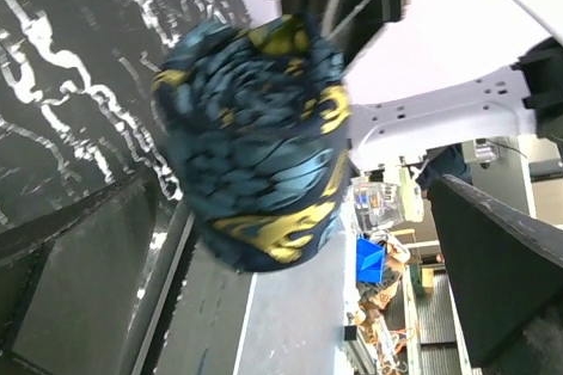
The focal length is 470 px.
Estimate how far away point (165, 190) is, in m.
0.432
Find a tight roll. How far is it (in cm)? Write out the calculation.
Position in the image: (255, 102)
Edges: (242, 30), (274, 270)
Apparent span = √((274 − 242)² + (270 − 30)²) = 242 px
Real span ≈ 8.8 cm
Depth = focal length × real span / apparent span = 470 × 8.8 / 242 = 17.1 cm
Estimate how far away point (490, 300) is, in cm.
10.3
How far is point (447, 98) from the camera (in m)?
0.488
